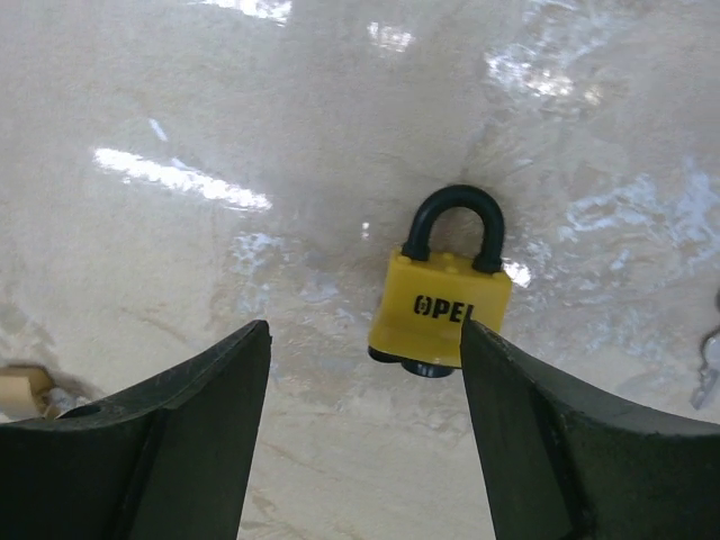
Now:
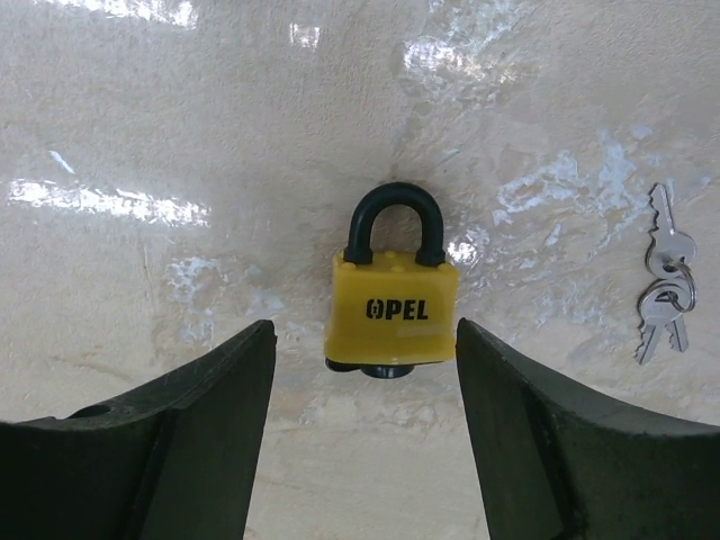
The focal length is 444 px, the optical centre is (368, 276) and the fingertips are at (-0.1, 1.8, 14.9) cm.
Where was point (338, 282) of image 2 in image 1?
[391, 274]
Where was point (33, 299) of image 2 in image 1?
[113, 252]
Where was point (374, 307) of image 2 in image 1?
[423, 303]
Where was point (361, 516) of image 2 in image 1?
[380, 512]
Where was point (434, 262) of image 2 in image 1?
[490, 270]
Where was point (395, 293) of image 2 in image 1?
[445, 293]
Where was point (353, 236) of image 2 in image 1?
[414, 233]
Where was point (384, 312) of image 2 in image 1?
[431, 310]
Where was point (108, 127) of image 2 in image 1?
[203, 102]
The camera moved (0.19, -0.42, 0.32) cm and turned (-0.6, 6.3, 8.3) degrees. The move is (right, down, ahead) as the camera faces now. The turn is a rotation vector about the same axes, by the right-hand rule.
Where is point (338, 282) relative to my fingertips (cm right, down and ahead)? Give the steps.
Same point in image 1: (391, 274)
Lens distortion: small
Without the rotation = (391, 274) rotated by (0.6, -6.3, -8.3) degrees = (341, 270)
Parallax in y = 270 - 282 = -12 px
Pixels from centre = 270 - 276 = -6 px
Depth = (focal length × move down - pixels from centre × move ahead) / parallax = (444 × (-0.42) - (-6) × 0.32) / (-12) = (-186.48 - (-1.92)) / (-12) = -184.56 / (-12) = 15.4 cm
Right of the camera = (x - centre x) × depth / focal length = (338 - 368) × 15.4 / 444 = -1.0 cm
Down from the camera = (y - centre y) × depth / focal length = (282 - 276) × 15.4 / 444 = 0.2 cm
Offset = (right, down, depth) - fingertips = (-1.0, 0.2, 15.4) - (-0.1, 1.8, 14.9) = (-0.9, -1.6, 0.5) cm
Between the fingers? maybe
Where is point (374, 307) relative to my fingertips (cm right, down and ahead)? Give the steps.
Same point in image 1: (423, 303)
Lens distortion: small
Without the rotation = (423, 303) rotated by (0.6, -6.3, -8.3) degrees = (377, 294)
Parallax in y = 294 - 307 = -13 px
Pixels from centre = 294 - 276 = 18 px
Depth = (focal length × move down - pixels from centre × move ahead) / parallax = (444 × (-0.42) - 18 × 0.32) / (-13) = (-186.48 - 5.76) / (-13) = -192.24 / (-13) = 14.8 cm
Right of the camera = (x - centre x) × depth / focal length = (374 - 368) × 14.8 / 444 = 0.2 cm
Down from the camera = (y - centre y) × depth / focal length = (307 - 276) × 14.8 / 444 = 1.0 cm
Offset = (right, down, depth) - fingertips = (0.2, 1.0, 14.8) - (-0.1, 1.8, 14.9) = (0.3, -0.8, -0.1) cm
Between the fingers? maybe
